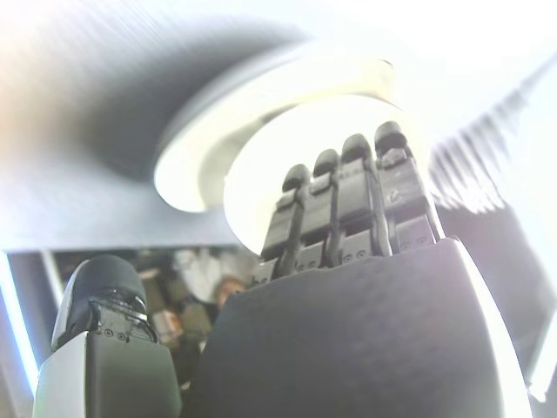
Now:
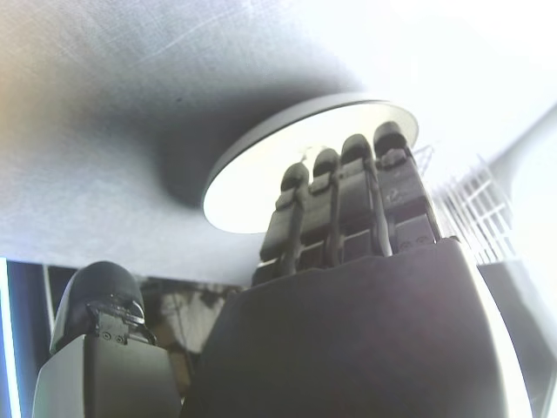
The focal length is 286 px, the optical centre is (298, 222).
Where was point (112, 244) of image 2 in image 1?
[82, 224]
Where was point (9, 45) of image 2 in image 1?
out of view
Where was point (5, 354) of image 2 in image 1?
[17, 328]
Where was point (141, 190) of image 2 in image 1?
[88, 170]
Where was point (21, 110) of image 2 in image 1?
out of view
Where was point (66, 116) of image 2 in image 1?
out of view
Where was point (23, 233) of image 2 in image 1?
out of view
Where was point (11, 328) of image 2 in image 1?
[18, 304]
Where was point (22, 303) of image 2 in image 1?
[24, 279]
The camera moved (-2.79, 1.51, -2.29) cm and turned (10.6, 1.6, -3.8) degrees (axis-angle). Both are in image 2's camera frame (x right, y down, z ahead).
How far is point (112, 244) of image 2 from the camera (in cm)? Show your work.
Same point in image 1: (82, 224)
Lens distortion: small
Without the rotation = (82, 224) rotated by (-10.6, -1.6, 3.8) degrees = (65, 263)
Disparity in x = 65 - 112 = -47 px
Pixels from centre = 65 - 298 = -233 px
Depth = (focal length × move right - pixels from centre × move ahead) / disparity = (286 × (-2.79) - (-233) × (-2.29)) / (-47) = (-797.94 - 533.57) / (-47) = -1331.51 / (-47) = 28.3 cm
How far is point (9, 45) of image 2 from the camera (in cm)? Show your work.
Same point in image 1: out of view, so can't triangulate
Depth ≈ 10.8 cm
